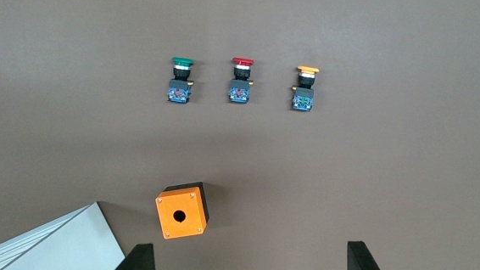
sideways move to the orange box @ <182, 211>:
Left 14 centimeters
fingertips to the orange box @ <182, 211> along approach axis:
40 centimeters
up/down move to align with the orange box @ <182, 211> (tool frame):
Down 13 centimeters
